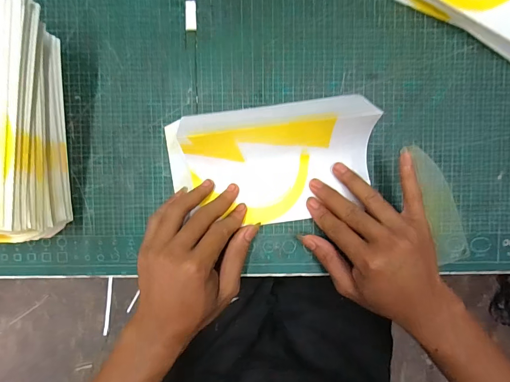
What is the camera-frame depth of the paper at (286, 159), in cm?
31.2
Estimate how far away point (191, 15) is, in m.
0.322
